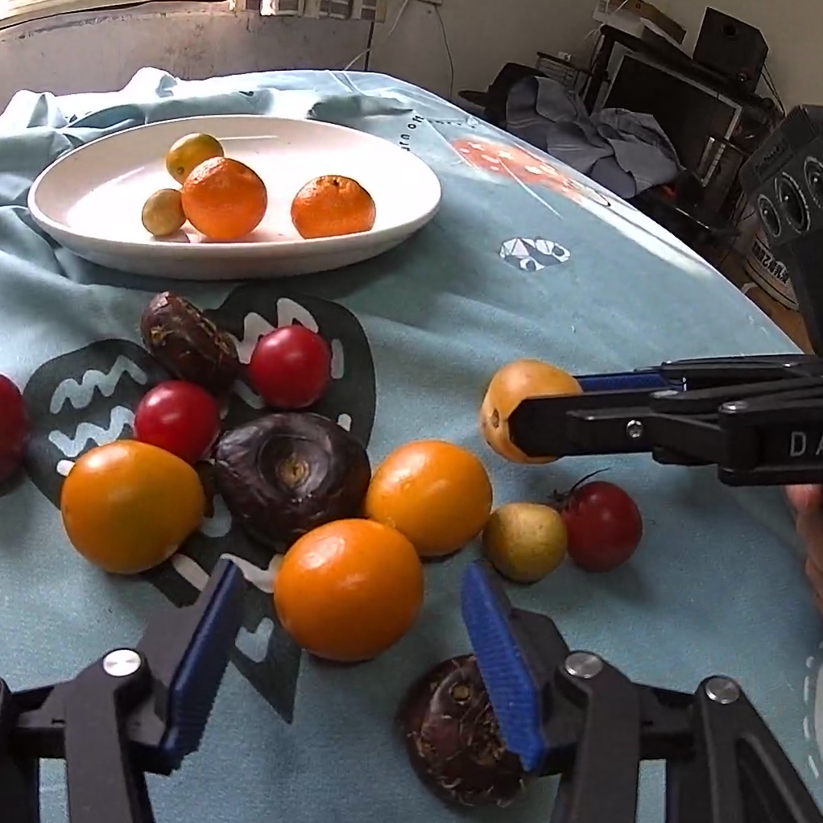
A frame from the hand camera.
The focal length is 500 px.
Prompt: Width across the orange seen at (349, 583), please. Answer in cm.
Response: 3.7 cm.

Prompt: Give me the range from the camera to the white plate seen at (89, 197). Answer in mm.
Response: 260 mm.

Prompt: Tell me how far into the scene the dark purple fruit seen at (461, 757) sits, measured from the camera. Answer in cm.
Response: 9.8 cm.

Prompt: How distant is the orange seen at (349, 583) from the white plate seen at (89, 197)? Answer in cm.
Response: 29.4 cm.

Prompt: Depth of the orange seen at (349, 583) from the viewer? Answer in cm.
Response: 11.2 cm.

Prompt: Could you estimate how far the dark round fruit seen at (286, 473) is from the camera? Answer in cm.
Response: 14.5 cm.

